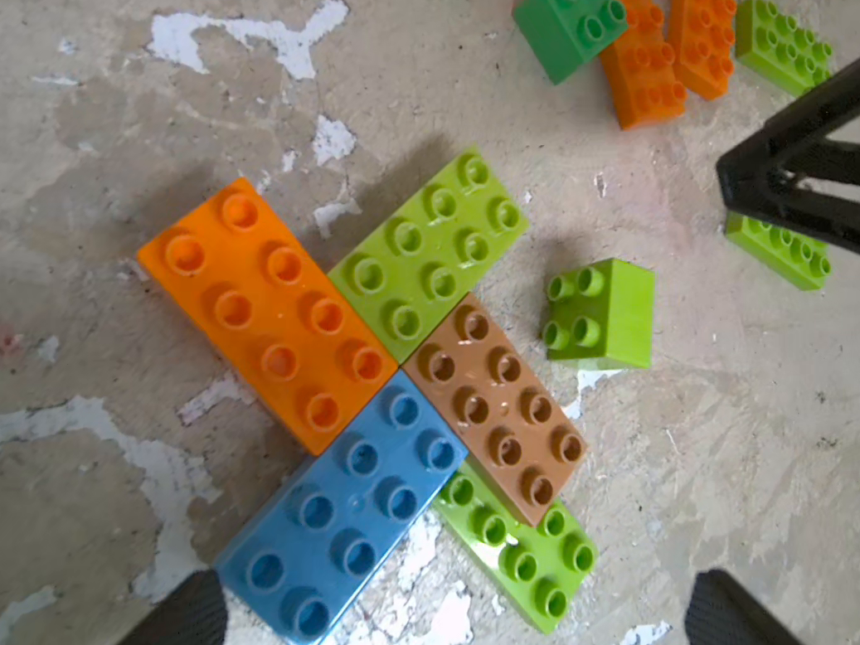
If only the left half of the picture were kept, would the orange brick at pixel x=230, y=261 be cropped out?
no
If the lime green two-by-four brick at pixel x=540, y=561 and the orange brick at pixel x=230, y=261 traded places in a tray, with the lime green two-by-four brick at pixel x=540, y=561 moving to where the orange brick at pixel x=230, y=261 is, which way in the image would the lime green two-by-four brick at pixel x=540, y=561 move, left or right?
left
